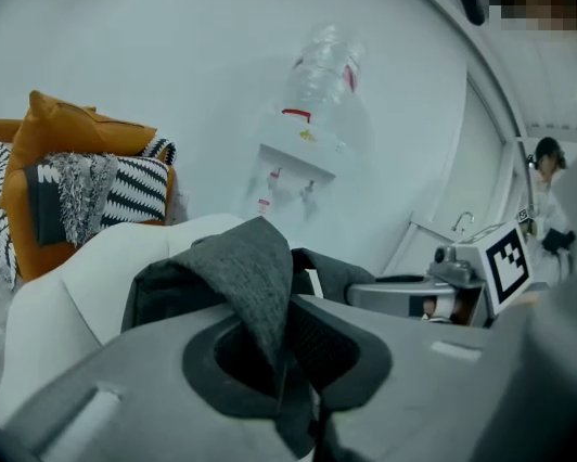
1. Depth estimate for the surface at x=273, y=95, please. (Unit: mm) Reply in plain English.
The depth of the surface at x=273, y=95 is 615 millimetres.
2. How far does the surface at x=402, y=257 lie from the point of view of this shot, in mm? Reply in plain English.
The range from the camera to the surface at x=402, y=257 is 969 millimetres.
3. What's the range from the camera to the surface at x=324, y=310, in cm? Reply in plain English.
The range from the camera to the surface at x=324, y=310 is 8.8 centimetres.
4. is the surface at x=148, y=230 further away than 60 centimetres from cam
No
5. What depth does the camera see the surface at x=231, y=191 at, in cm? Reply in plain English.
The depth of the surface at x=231, y=191 is 75.1 centimetres.
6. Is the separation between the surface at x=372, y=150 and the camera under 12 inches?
No
